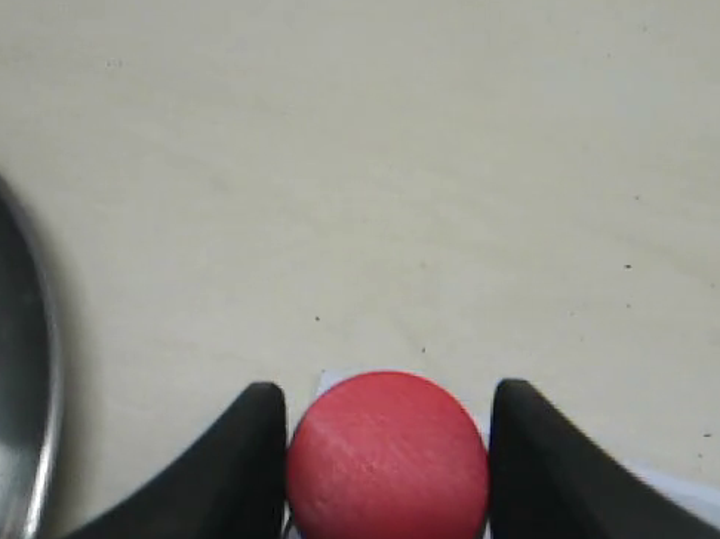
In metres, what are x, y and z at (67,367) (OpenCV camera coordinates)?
(-0.093, 0.031, 0.234)

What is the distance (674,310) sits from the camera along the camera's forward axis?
0.228 metres

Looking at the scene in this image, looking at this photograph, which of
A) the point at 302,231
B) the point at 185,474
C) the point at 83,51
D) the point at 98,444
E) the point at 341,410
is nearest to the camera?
the point at 185,474

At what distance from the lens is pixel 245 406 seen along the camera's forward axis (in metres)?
0.106

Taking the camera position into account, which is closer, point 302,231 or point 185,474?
point 185,474

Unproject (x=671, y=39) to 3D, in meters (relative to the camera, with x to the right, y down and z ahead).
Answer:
(0.114, -0.085, 0.269)

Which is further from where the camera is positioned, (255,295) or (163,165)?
(163,165)

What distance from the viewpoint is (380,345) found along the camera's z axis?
23.0 cm

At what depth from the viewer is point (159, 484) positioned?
84mm

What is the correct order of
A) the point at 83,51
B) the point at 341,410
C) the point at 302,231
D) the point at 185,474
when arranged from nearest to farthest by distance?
the point at 185,474 < the point at 341,410 < the point at 302,231 < the point at 83,51

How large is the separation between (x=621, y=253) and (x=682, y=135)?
0.051 m

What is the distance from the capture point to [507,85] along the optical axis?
266 millimetres

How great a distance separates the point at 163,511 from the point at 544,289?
0.579 ft

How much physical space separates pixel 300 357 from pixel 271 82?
4.26 inches

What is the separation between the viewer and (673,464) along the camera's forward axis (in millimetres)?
210

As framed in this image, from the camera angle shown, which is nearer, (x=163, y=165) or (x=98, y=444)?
(x=98, y=444)

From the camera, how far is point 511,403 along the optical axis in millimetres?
107

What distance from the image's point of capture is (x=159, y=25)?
288mm

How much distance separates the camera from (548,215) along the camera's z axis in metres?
0.244

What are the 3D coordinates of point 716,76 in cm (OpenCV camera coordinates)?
(12.7, -6.9, 26.1)

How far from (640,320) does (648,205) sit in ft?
0.135

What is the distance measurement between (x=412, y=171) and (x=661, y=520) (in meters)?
0.189

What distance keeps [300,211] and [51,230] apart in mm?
87
